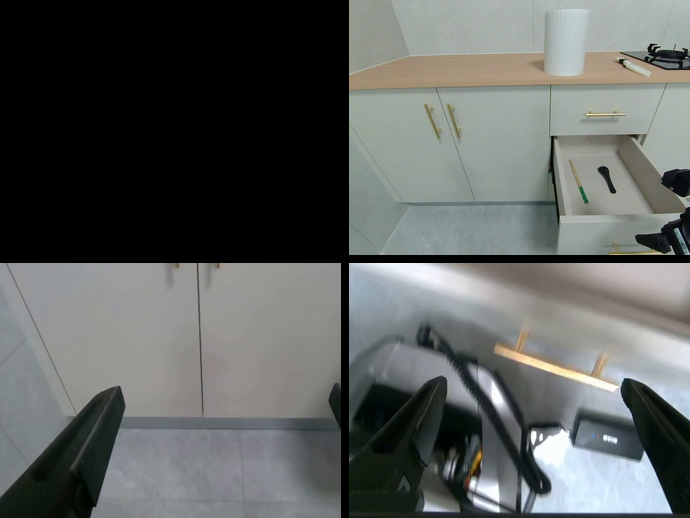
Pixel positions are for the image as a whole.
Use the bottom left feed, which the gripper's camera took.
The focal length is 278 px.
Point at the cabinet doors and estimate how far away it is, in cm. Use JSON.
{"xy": [190, 318], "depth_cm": 67.6}
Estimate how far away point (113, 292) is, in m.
0.630
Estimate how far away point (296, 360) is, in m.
0.762
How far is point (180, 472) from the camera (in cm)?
89.9
